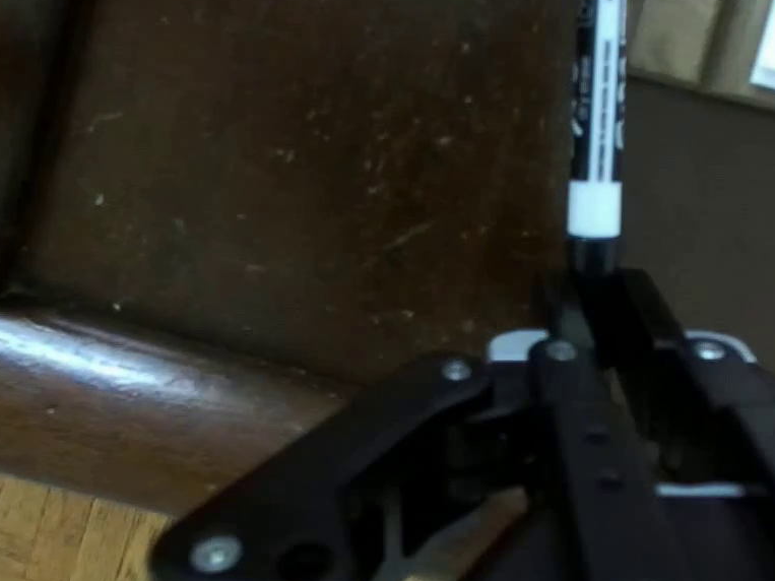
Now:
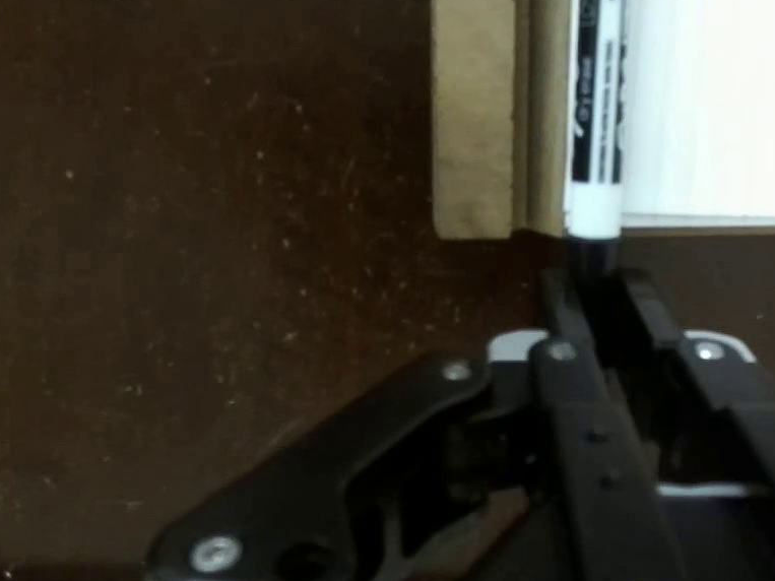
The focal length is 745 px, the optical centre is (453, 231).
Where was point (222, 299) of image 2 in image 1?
[391, 88]
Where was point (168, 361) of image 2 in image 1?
[324, 135]
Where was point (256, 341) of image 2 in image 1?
[411, 138]
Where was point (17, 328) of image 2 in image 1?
[192, 65]
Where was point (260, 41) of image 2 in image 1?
out of view
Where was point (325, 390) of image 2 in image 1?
[461, 203]
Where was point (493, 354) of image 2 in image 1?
on the gripper
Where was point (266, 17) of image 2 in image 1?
out of view
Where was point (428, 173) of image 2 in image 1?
hidden
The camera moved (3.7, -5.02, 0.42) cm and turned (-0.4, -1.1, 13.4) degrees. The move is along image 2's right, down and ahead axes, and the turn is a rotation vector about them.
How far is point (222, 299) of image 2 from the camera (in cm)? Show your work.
Match in image 1: (391, 88)
Lens distortion: small
Corrected for the turn = (391, 88) rotated by (0.4, 1.1, -13.4) degrees = (373, 100)
Parallax in y = 100 - 299 = -199 px
Pixels from centre = 100 - 231 = -131 px
Depth = (focal length * move down - pixels from centre * move ahead) / parallax = (745 * (-5.02) - (-131) * 0.42) / (-199) = (-3739.9 - (-55.02)) / (-199) = -3684.88 / (-199) = 18.5 cm
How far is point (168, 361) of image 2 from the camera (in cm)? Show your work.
Match in image 1: (324, 135)
Lens distortion: small
Corrected for the turn = (324, 135) rotated by (0.4, 1.1, -13.4) degrees = (319, 161)
Parallax in y = 161 - 361 = -200 px
Pixels from centre = 161 - 231 = -70 px
Depth = (focal length * move down - pixels from centre * move ahead) / parallax = (745 * (-5.02) - (-70) * 0.42) / (-200) = (-3739.9 - (-29.4)) / (-200) = -3710.5 / (-200) = 18.6 cm
